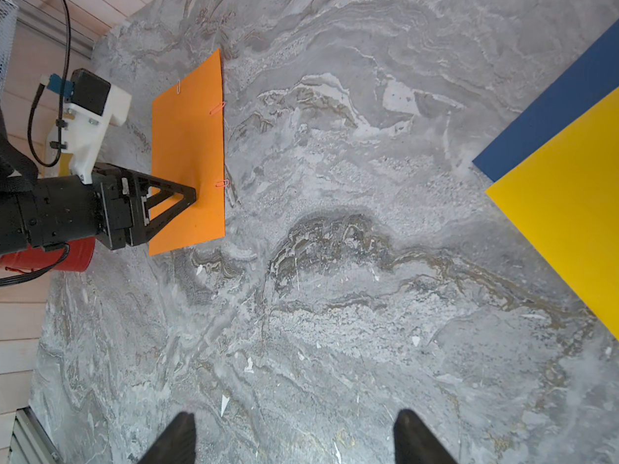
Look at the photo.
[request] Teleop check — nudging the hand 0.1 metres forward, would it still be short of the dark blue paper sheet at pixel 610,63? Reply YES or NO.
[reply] YES
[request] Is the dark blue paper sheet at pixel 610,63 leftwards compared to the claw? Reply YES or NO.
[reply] NO
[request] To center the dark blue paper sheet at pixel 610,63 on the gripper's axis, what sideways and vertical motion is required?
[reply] right by 0.166 metres and up by 0.089 metres
